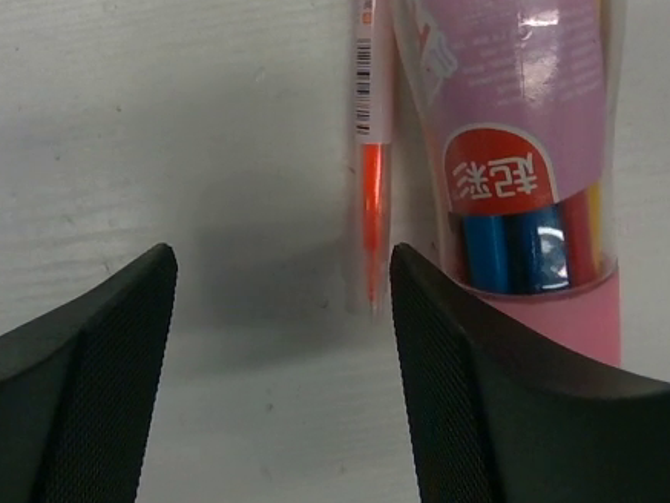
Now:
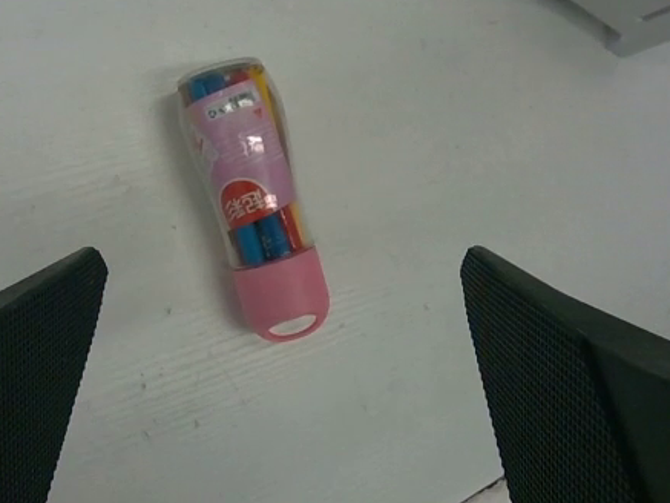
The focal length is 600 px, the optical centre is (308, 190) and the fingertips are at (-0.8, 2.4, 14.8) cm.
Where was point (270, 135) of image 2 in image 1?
[584, 37]
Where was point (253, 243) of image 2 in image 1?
[496, 251]
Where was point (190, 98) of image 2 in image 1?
out of view
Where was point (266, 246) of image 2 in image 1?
[520, 265]
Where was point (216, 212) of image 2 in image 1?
[432, 168]
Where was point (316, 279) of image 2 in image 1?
[606, 345]
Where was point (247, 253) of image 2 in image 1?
[479, 265]
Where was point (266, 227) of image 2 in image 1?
[529, 229]
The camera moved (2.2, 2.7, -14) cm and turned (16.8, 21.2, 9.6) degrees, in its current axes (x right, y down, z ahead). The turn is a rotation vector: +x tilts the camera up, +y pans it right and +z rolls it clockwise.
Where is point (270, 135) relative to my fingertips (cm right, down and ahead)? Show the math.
In image 1: (584, 37)
Lens distortion: small
Corrected for the turn = (584, 37) rotated by (-16.8, -21.2, -9.6) degrees = (328, 201)
Parallax in y = 201 - 135 = 66 px
Pixels from centre = 201 - 190 = 11 px
Depth = (focal length × move down - pixels from centre × move ahead) / parallax = (600 × 2.7 - 11 × (-14)) / 66 = (1620 - (-154)) / 66 = 1774 / 66 = 26.9 cm
Right of the camera = (x - centre x) × depth / focal length = (270 - 308) × 26.9 / 600 = -1.7 cm
Down from the camera = (y - centre y) × depth / focal length = (135 - 190) × 26.9 / 600 = -2.5 cm
Offset = (right, down, depth) - fingertips = (-1.7, -2.5, 26.9) - (-0.8, 2.4, 14.8) = (-0.9, -4.9, 12.1) cm
Is that point where the fingertips would close? no
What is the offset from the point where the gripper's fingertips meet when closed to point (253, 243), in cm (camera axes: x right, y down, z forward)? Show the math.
In image 1: (496, 251)
Lens distortion: small
Corrected for the turn = (496, 251) rotated by (-16.8, -21.2, -9.6) degrees = (295, 418)
Parallax in y = 418 - 243 = 175 px
Pixels from centre = 418 - 190 = 228 px
Depth = (focal length × move down - pixels from centre × move ahead) / parallax = (600 × 2.7 - 228 × (-14)) / 175 = (1620 - (-3192)) / 175 = 4812 / 175 = 27.5 cm
Right of the camera = (x - centre x) × depth / focal length = (253 - 308) × 27.5 / 600 = -2.5 cm
Down from the camera = (y - centre y) × depth / focal length = (243 - 190) × 27.5 / 600 = 2.4 cm
Offset = (right, down, depth) - fingertips = (-2.5, 2.4, 27.5) - (-0.8, 2.4, 14.8) = (-1.7, 0.0, 12.7) cm
Is that point where the fingertips would close? no
